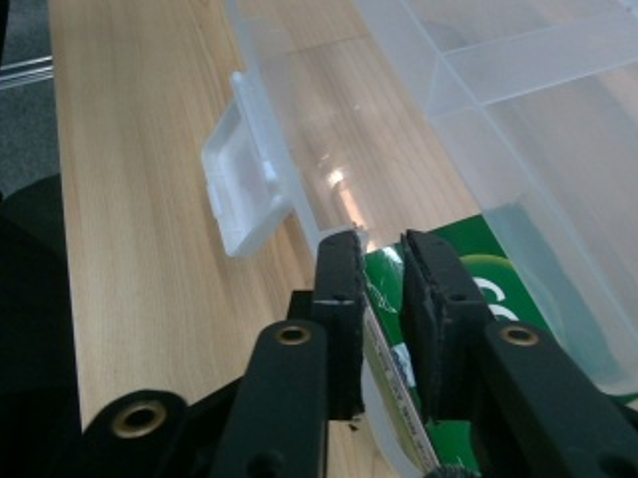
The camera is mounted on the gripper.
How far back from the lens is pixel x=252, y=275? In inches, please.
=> 10.1 inches
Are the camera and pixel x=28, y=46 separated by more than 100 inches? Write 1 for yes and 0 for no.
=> 0
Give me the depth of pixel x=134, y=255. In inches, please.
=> 10.5 inches
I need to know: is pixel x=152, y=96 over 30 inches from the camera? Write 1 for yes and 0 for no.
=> 0
